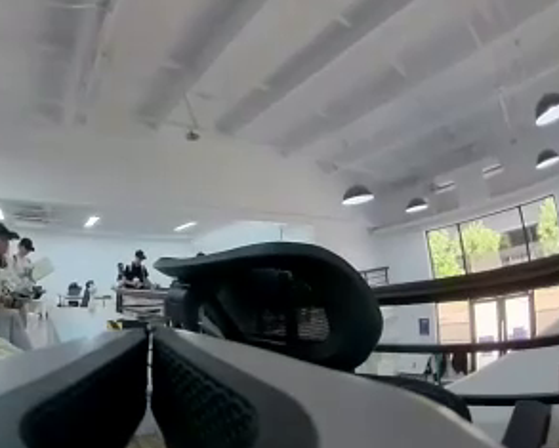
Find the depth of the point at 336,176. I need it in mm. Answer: 6301 millimeters
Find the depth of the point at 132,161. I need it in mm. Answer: 3760 millimeters
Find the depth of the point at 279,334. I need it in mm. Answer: 359 millimeters
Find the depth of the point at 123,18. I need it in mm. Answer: 2068 millimeters
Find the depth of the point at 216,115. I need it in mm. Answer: 4087 millimeters
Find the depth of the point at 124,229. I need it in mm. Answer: 4486 millimeters
